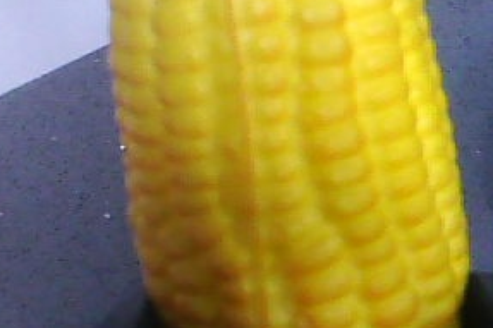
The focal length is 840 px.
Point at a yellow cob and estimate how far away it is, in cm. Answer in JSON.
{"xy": [292, 176], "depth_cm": 9.4}
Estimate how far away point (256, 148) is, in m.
0.09
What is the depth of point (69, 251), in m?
0.56
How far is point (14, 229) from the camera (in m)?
0.57
